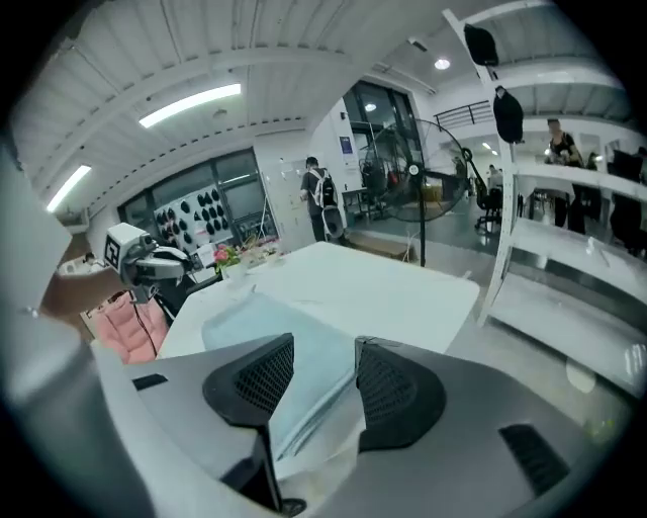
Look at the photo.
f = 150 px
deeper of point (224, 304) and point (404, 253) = Point (404, 253).
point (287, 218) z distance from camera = 2.80 meters.
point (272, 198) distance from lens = 2.59 meters.
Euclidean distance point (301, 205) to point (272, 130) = 1.76 meters.
